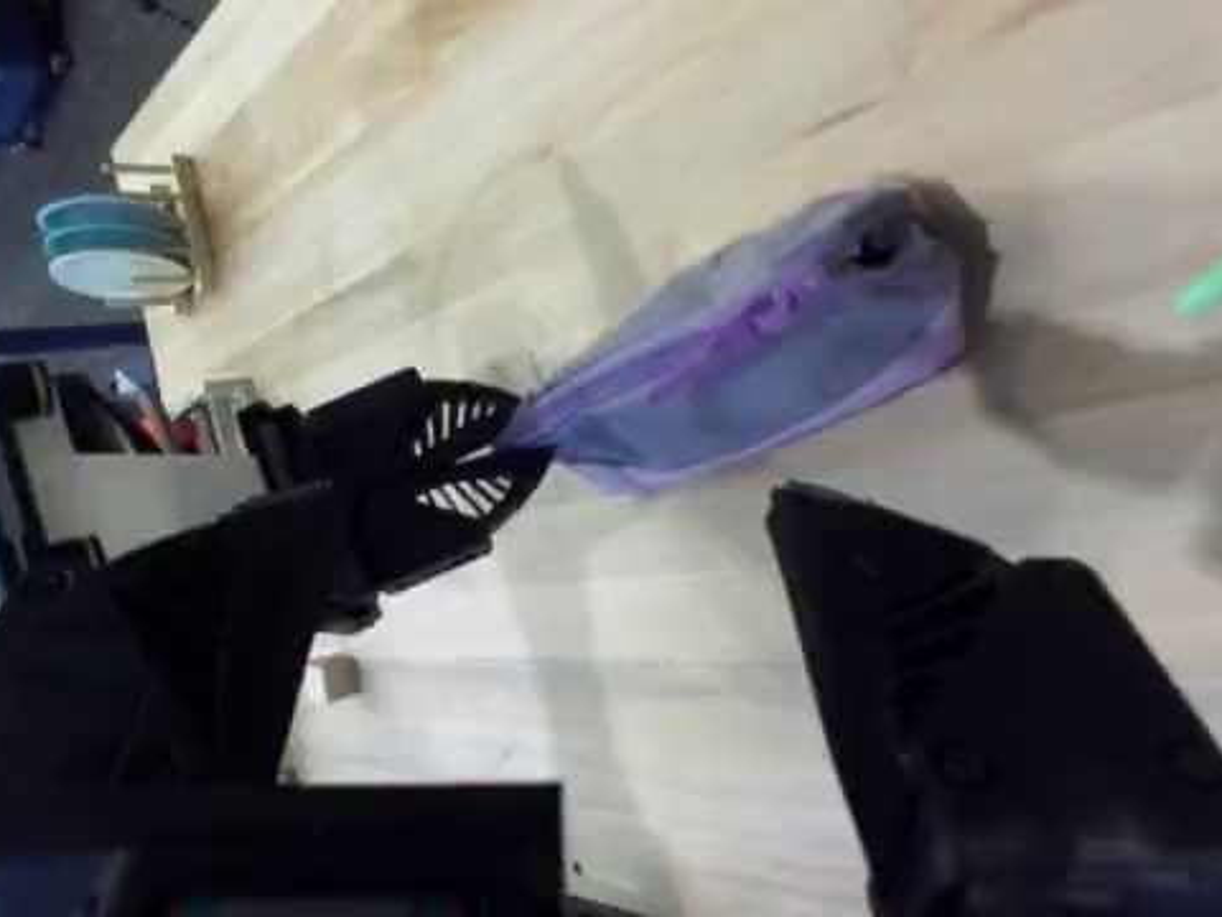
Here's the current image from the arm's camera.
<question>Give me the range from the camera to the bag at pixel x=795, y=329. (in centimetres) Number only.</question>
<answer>33.4</answer>
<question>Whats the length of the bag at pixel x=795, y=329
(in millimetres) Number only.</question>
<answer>178</answer>
